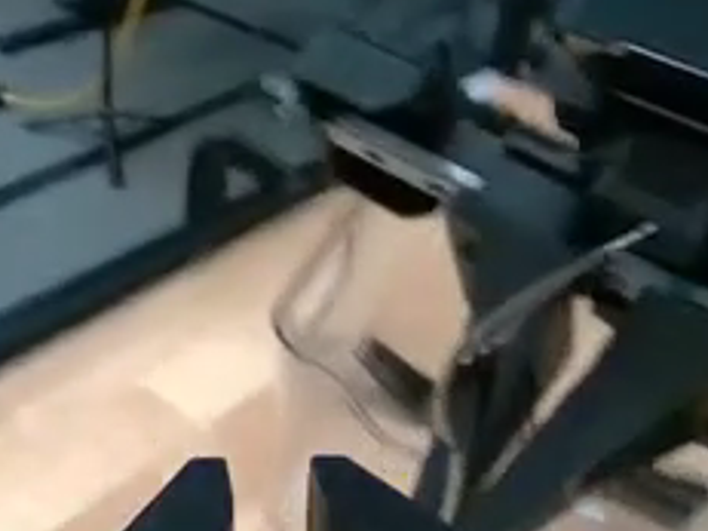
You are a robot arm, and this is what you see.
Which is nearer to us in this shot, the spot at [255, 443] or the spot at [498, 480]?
spot at [498, 480]

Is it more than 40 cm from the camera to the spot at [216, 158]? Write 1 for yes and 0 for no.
1

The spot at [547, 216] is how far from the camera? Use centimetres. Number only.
22.4

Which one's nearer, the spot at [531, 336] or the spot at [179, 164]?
spot at [531, 336]

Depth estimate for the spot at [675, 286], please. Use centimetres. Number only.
21.5

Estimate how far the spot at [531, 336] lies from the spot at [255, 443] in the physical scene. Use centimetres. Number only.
28.3

